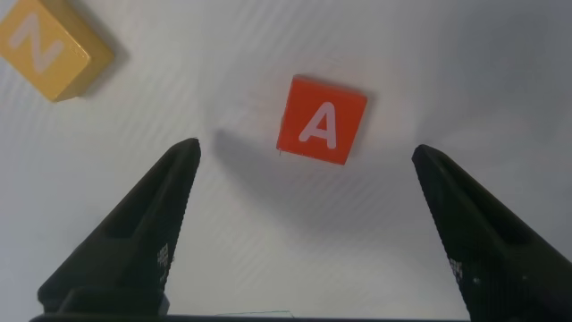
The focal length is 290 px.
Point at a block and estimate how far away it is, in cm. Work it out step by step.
Position in the image: (52, 47)
Opposite edges: (23, 75), (79, 16)
Apparent size = √((79 - 23)² + (75 - 16)²) = 81 px
True size ≈ 3.2 cm
Depth = focal length · true size / apparent size = 290 · 3.2 / 81 = 11.5 cm
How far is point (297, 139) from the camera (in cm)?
11.9
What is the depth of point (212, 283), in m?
0.171
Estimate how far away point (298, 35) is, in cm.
11.8
